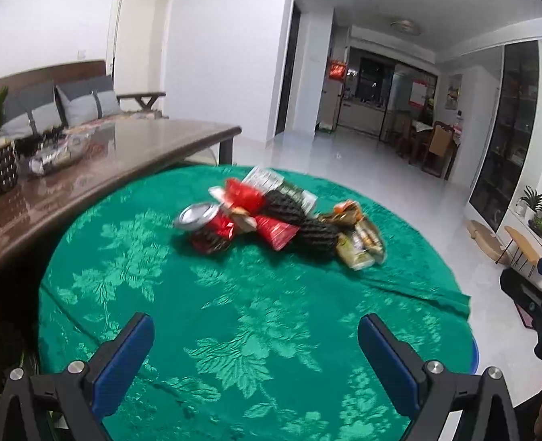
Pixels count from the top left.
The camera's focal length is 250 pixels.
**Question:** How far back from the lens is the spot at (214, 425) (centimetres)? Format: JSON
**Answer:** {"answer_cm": 13.9}

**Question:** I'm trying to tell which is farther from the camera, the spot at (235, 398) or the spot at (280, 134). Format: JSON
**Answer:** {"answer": "spot at (280, 134)"}

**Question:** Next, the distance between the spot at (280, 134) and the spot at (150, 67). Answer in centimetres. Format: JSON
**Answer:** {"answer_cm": 203.4}

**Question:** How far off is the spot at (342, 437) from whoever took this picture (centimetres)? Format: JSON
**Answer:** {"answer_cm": 13.9}

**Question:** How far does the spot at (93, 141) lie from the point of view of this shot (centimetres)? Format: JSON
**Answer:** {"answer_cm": 71.0}

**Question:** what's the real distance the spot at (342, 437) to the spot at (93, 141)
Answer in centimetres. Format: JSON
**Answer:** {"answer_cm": 103.5}

